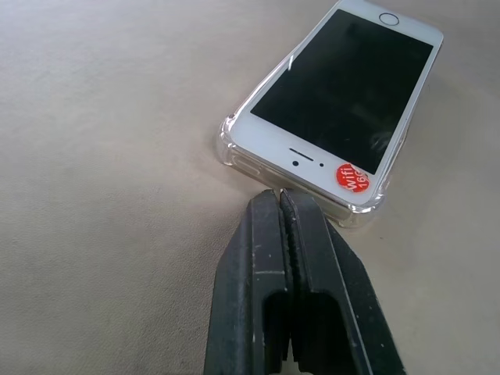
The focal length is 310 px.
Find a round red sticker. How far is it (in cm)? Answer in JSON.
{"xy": [351, 179], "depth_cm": 9.9}
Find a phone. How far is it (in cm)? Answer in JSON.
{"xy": [322, 125], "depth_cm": 11.1}
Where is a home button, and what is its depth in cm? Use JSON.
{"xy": [387, 19], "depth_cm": 14.7}
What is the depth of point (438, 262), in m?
0.097
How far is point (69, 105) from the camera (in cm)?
11.5
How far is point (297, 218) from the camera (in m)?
0.080
